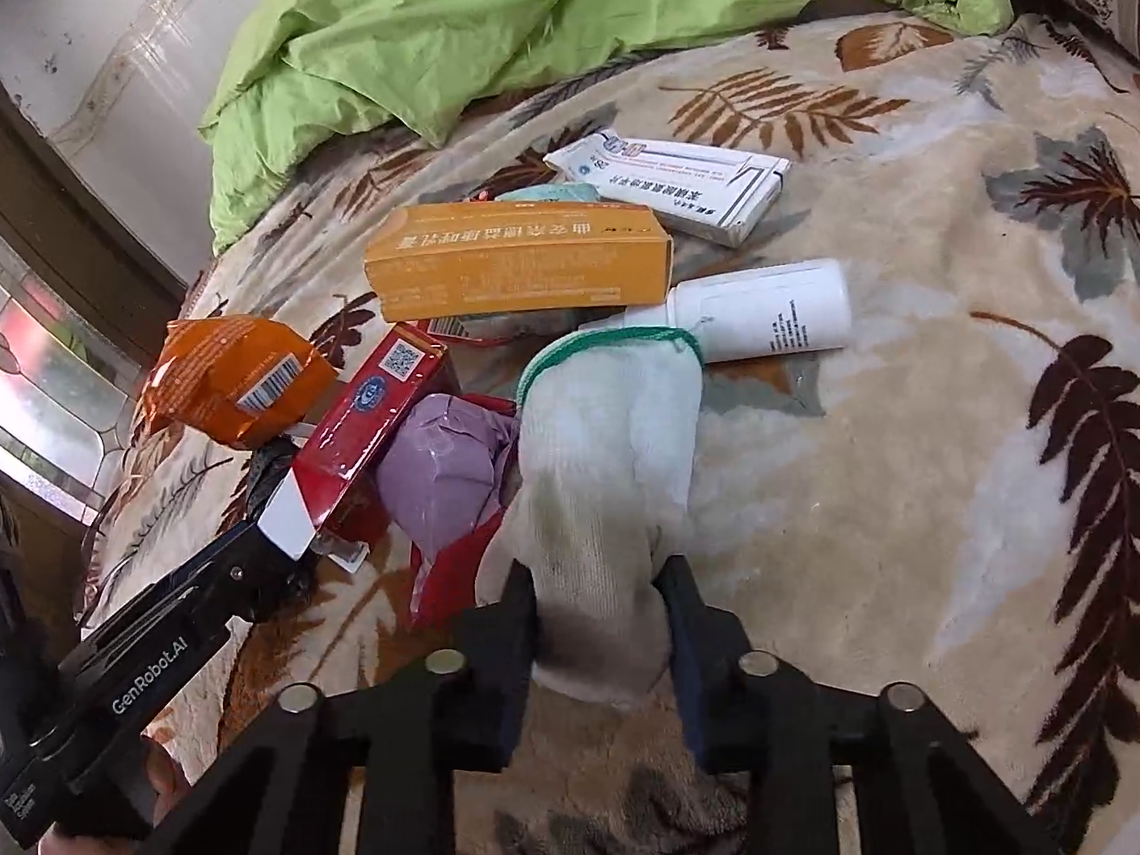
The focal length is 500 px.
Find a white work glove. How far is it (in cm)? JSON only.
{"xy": [595, 492], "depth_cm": 11.2}
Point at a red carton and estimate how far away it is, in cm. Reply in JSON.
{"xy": [361, 429], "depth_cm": 15.0}
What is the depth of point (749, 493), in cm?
14.3
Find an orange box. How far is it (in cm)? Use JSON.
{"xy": [516, 258], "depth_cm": 15.3}
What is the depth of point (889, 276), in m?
0.159
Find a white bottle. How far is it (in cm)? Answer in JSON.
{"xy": [766, 310], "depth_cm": 14.7}
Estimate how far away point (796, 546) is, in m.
0.128
